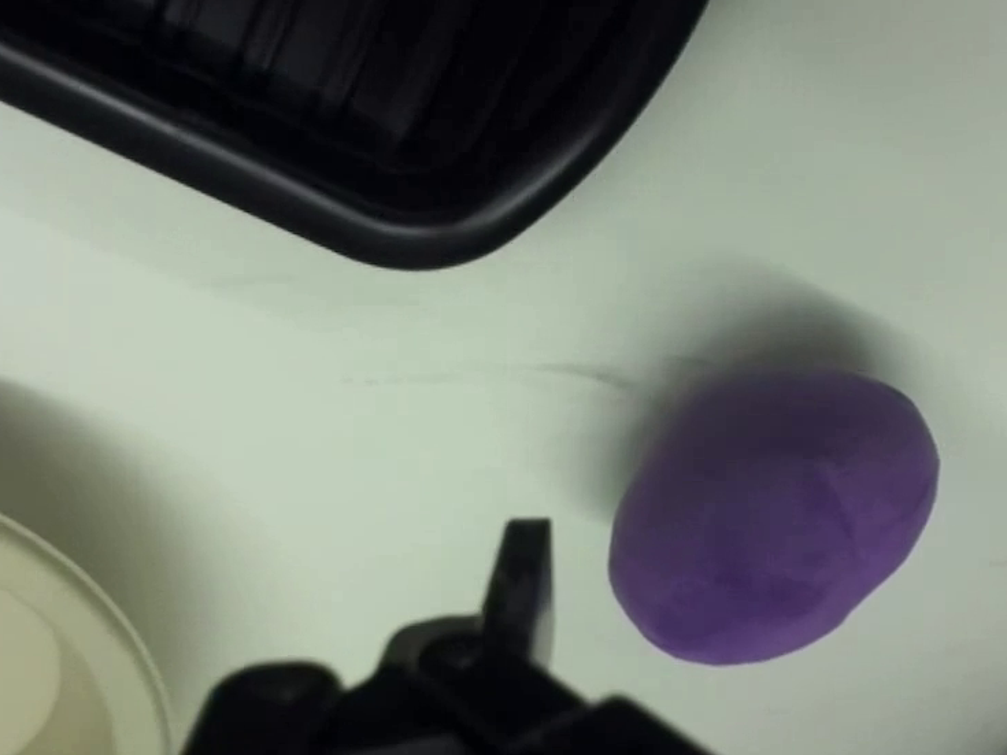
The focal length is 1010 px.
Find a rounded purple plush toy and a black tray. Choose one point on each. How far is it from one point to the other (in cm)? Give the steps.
Rounded purple plush toy: at (777, 503), depth ≈ 23.0 cm
Black tray: at (381, 85), depth ≈ 22.3 cm
Offset in the image plane ≈ 12.9 cm
Depth offset = 23.0 - 22.3 = 0.7 cm
Total distance = sqrt(offset in the image plane^2 + depth offset^2) = sqrt(12.9^2 + 0.7^2) = 12.9 cm
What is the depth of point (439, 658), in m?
0.114
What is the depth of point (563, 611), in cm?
29.9
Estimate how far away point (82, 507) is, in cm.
25.7
